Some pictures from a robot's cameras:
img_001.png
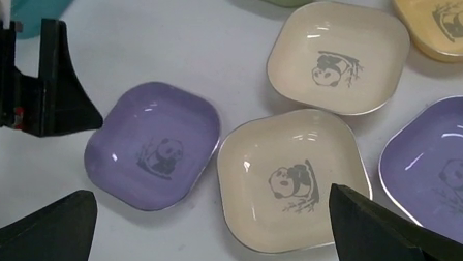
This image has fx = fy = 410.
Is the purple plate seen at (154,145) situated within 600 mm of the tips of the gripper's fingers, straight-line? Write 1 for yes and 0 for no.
1

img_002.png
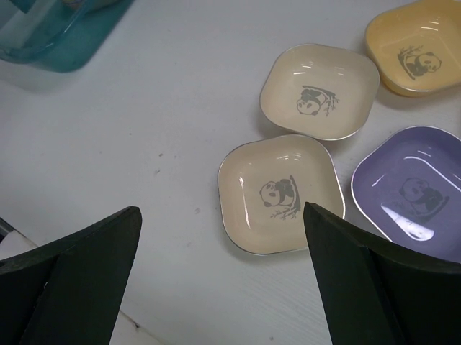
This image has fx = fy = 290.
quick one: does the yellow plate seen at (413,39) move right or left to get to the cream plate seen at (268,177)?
left

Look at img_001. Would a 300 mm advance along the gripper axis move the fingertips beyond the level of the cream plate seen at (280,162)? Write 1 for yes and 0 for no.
1

